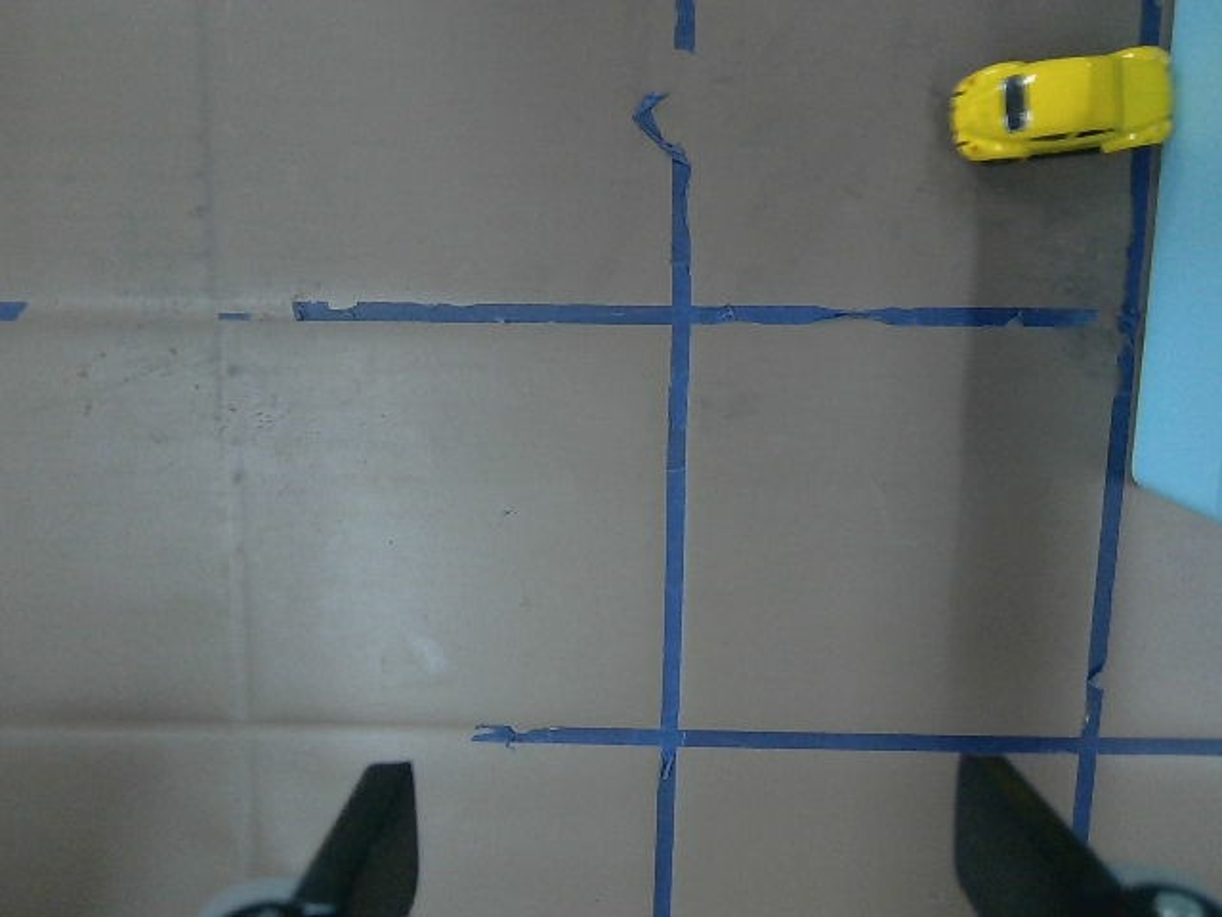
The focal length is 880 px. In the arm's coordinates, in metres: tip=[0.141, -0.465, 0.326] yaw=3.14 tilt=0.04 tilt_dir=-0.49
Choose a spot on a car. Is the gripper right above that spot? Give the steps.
Car: at (1016, 109)
Spot straight below the gripper: (659, 517)
Error right in the image: about 0.176 m
Error up in the image: about 0.202 m
Image right, in the arm's axes = (cos(yaw), sin(yaw)) = (cos(3.14), sin(3.14)) = (-1.000, 0.002)
Image up, in the arm's axes = (-sin(yaw), cos(yaw)) = (-0.002, -1.000)
Move = error right * image right + error up * image up = 0.176 * (-1.000, 0.002) + 0.202 * (-0.002, -1.000) = (-0.176, -0.202) m
Target = tip + move = (0.141, -0.465) + (-0.176, -0.202) = (-0.035, -0.667) m
Length of the move = sqrt((-0.176)^2 + (-0.202)^2) = 0.268 m
Lined up (within 0.02 m)? 0.268 >= 0.02, so no
